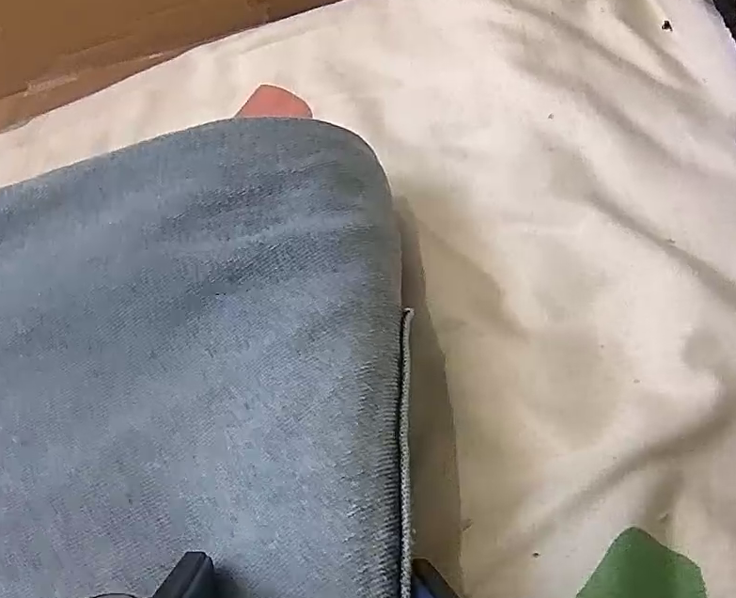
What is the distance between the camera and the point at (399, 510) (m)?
0.119 m.

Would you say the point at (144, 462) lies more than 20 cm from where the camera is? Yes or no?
No.

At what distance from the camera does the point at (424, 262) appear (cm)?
21.2 cm.

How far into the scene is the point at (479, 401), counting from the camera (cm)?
17.9 cm.

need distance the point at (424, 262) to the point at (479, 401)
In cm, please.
5.1 cm.

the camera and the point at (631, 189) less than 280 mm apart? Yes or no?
Yes.

